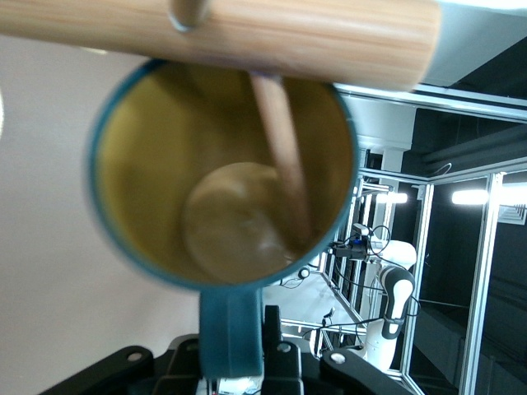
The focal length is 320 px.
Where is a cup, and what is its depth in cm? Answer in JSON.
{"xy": [185, 188], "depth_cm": 14.6}
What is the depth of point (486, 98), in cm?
72.3
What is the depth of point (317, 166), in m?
0.118
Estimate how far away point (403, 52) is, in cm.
8.5
